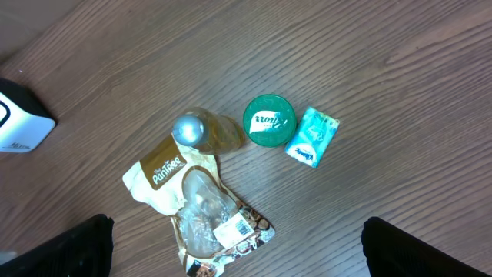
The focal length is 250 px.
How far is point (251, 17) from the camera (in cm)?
39.5
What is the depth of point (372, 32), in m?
0.363
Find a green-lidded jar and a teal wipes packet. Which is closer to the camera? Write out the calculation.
Green-lidded jar: pixel (269, 118), depth: about 29.9 cm
Teal wipes packet: pixel (318, 126), depth: about 34.9 cm
Comparison: 29.9 < 34.9
Closer to the camera: green-lidded jar
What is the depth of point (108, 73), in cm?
44.1
